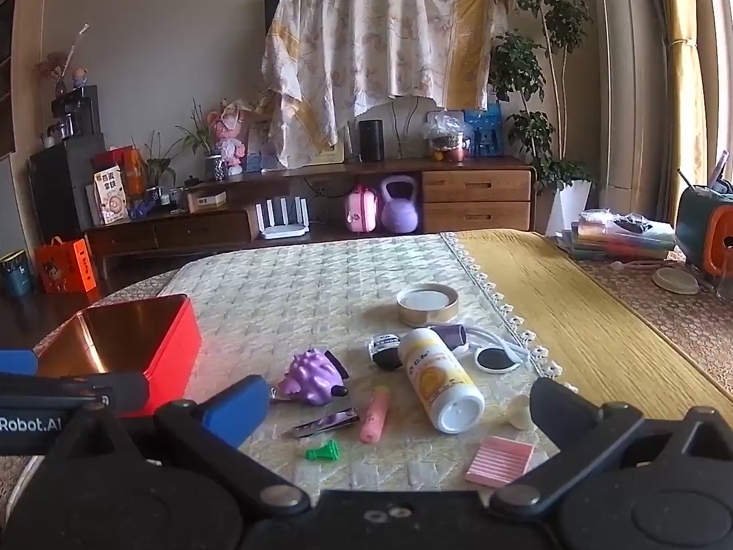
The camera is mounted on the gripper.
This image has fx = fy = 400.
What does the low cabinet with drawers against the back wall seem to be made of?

It seems to be made of wood.

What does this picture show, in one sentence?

Robot grippers are in front of a cloth-covered table scattered with small items, with a wooden cabinet, plants and a curtain in the background.

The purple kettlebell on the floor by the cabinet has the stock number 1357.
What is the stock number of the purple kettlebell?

The purple kettlebell's stock number is 1357.

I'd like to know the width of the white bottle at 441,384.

1.7 inches

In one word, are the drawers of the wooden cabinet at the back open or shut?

Shut

